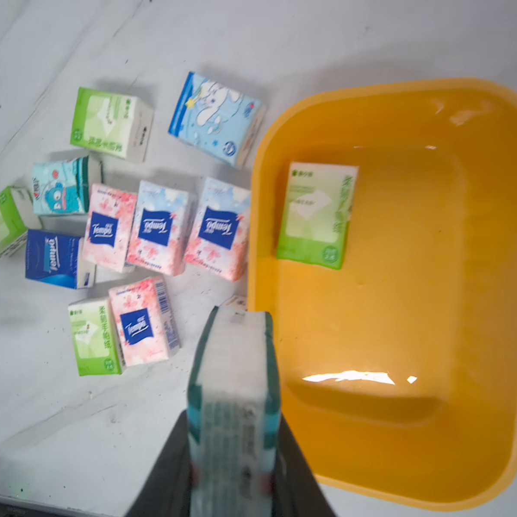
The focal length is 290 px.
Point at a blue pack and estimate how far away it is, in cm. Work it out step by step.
Position in the image: (217, 117)
Opposite edges: (178, 103), (253, 136)
Span in the image = √((253 - 178)² + (136 - 103)²) = 82 px
True span ≈ 7.4 cm
Distance = focal length × true span / span in the image = 290 × 7.4 / 82 = 26.2 cm
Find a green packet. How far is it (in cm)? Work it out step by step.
Position in the image: (321, 184)
Opposite edges: (284, 208), (350, 218)
Span in the image = √((350 - 284)² + (218 - 208)²) = 67 px
True span ≈ 4.9 cm
Distance = focal length × true span / span in the image = 290 × 4.9 / 67 = 21.2 cm
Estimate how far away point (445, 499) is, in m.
0.175
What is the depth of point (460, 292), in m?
0.220
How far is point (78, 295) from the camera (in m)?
0.331
